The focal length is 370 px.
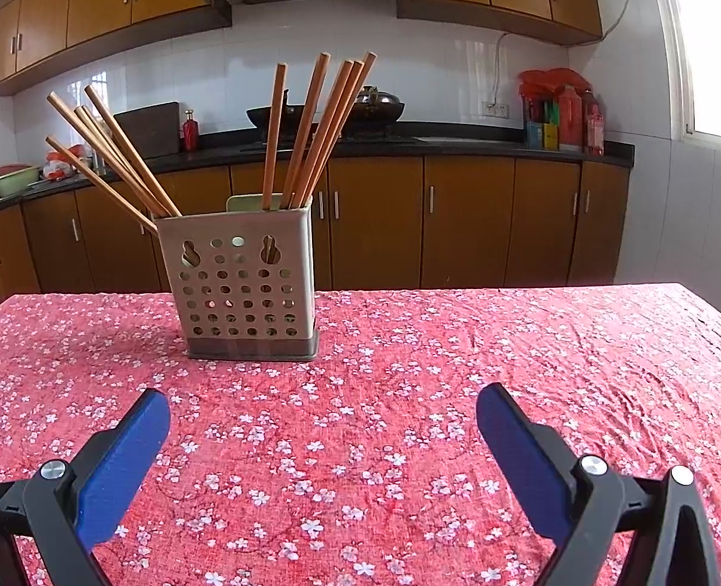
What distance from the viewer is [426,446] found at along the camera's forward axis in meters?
0.24

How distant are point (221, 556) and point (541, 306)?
1.434 ft

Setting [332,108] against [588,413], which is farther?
[588,413]

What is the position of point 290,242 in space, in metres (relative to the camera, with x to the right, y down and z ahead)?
(-0.055, -0.040, 0.286)

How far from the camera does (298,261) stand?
29.5 centimetres

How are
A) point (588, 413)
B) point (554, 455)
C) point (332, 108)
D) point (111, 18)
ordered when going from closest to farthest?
point (554, 455) → point (332, 108) → point (588, 413) → point (111, 18)

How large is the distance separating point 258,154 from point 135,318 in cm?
106.2

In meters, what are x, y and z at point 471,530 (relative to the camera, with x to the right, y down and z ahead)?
(0.068, 0.139, 0.178)

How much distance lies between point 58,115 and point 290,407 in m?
2.49

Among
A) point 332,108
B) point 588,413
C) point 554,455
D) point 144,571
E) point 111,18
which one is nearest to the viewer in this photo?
point 554,455

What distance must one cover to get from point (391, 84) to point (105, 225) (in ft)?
5.18

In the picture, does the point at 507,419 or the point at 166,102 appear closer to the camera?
the point at 507,419

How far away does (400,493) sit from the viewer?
20.6cm

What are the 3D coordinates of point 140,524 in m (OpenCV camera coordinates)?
(-0.131, 0.145, 0.165)

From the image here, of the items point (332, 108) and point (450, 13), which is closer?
point (332, 108)

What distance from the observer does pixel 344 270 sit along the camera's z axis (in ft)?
5.04

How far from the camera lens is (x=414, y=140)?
156.8 centimetres

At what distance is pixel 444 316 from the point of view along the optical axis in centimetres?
41.8

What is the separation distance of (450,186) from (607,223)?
0.92 m

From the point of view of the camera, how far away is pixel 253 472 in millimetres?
217

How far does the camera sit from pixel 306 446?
0.793 feet

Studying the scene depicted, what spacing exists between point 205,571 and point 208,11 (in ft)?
6.18

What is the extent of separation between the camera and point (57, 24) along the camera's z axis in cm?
99.8
